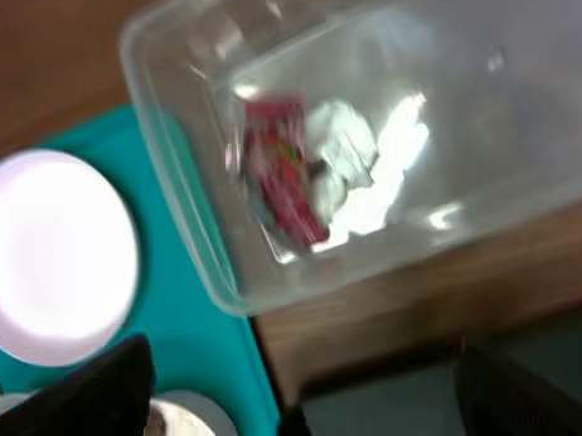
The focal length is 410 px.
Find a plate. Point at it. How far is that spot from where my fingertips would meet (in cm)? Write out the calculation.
Where the fingertips would meet: at (301, 357), depth ≈ 9.5 cm
Plate: at (47, 242), depth ≈ 36.5 cm
Ahead = object depth - fingertip depth = 36.5 - 9.5 = 27.0 cm
Right of the fingertips ≈ -23.0 cm
Down from the fingertips ≈ -0.3 cm
Distance = sqrt(ahead^2 + right^2 + down^2) = sqrt(27.0^2 + (-23.0)^2 + (-0.3)^2) = 35.5 cm
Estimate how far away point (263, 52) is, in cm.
32.4
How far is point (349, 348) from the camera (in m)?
0.319
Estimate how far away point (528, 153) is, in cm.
28.7
